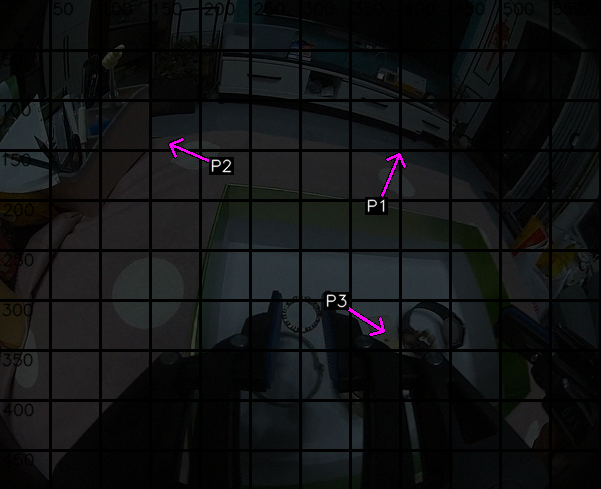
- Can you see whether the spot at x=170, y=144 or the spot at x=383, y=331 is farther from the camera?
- the spot at x=170, y=144
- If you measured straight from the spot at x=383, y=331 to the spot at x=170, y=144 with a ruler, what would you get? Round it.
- roughly 0.36 metres
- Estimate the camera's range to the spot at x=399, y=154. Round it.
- roughly 1.49 metres
